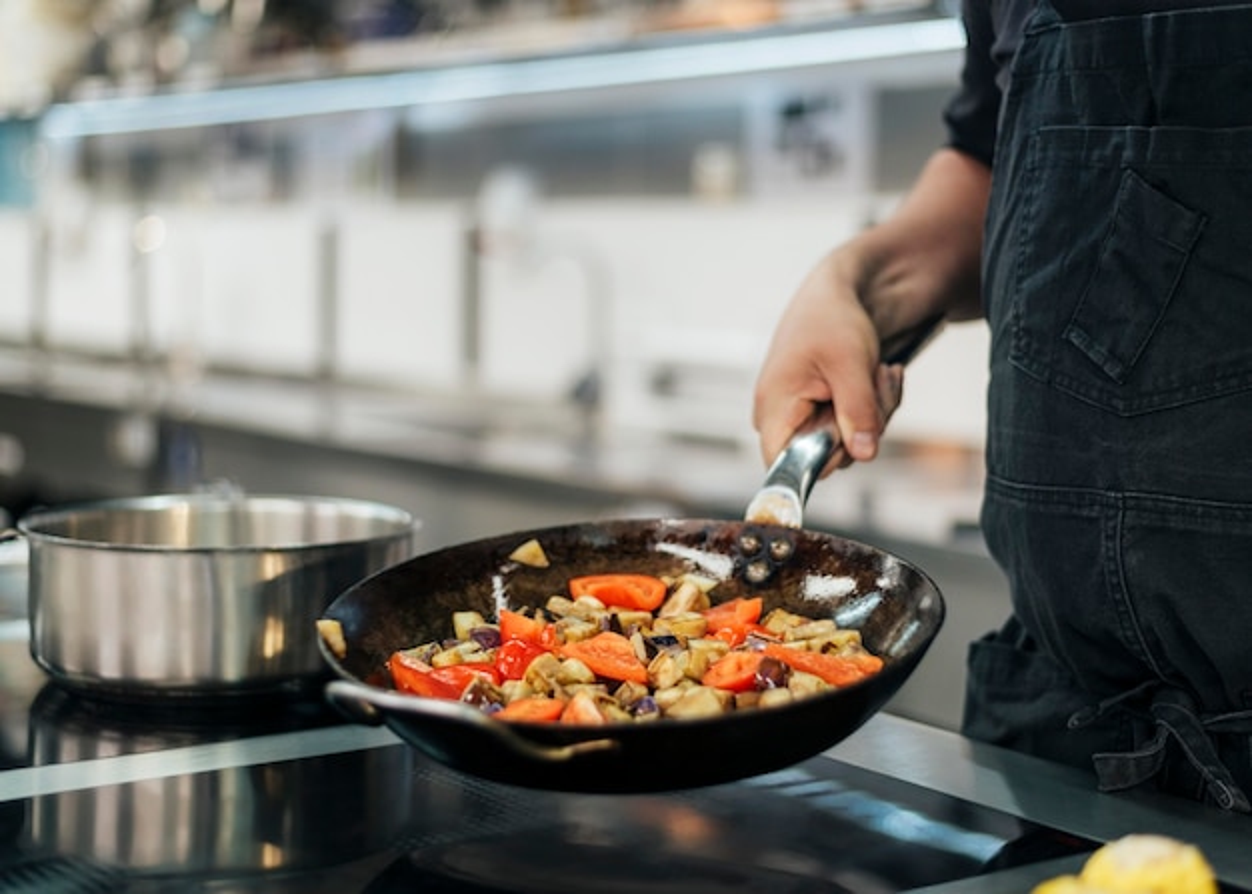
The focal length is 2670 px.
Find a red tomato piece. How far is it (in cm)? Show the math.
Position in the image: (829, 665)
Edge pixels: (765, 653), (879, 671)
Span in the image = √((879 − 765)² + (671 − 653)²) = 115 px
Physical span ≈ 5.8 cm
Distance from the camera = focal length × physical span / span in the image = 2670 × 5.8 / 115 = 134.7 cm
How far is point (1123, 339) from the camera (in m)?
1.500
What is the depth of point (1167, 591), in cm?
148.0
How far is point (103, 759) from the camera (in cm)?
145.5
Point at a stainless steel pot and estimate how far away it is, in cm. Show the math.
Position in the image: (199, 587)
Edge pixels: (31, 615), (411, 551)
Span in the image = √((411 − 31)² + (615 − 551)²) = 385 px
Physical span ≈ 22.0 cm
Distance from the camera = focal length × physical span / span in the image = 2670 × 22.0 / 385 = 152.6 cm
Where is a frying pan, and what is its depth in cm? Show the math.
Position in the image: (645, 551)
Edge pixels: (327, 689), (939, 599)
Span in the image = √((939 − 327)² + (689 − 599)²) = 619 px
Physical span ≈ 32.5 cm
Distance from the camera = focal length × physical span / span in the image = 2670 × 32.5 / 619 = 140.2 cm
